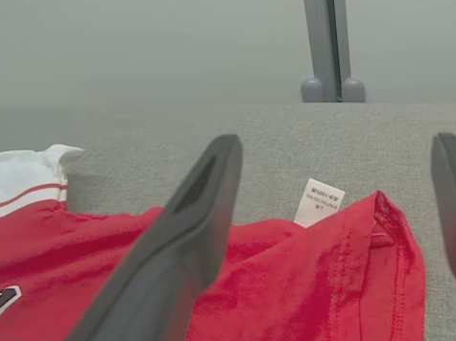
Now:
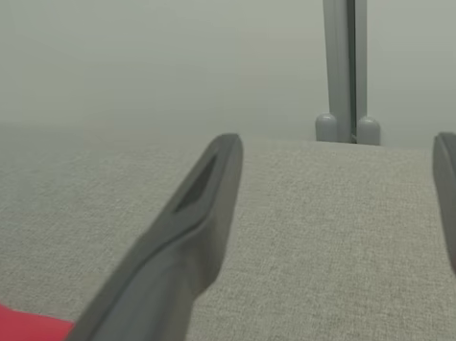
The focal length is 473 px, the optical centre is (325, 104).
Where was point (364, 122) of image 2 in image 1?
[349, 83]
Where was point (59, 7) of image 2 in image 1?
out of view
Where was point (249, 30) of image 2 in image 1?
out of view
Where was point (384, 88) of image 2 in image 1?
[366, 49]
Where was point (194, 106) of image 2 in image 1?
[180, 80]
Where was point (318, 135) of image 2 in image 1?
[303, 98]
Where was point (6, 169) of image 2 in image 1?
out of view
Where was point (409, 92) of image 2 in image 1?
[390, 51]
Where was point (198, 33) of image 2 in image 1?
[177, 6]
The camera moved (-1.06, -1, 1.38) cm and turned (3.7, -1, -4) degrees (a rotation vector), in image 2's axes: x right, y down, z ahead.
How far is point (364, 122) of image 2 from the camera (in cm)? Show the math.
Same point in image 1: (349, 83)
Lens distortion: small
With the camera's turn undone = (349, 83) rotated by (-3.7, 1, 4) degrees = (358, 116)
Disparity in x = 358 − 364 = -6 px, too small to triangulate
Estimated depth ≈ 81.5 cm
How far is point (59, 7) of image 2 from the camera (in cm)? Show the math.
Same point in image 1: out of view, so can't triangulate
Estimated depth ≈ 85.6 cm
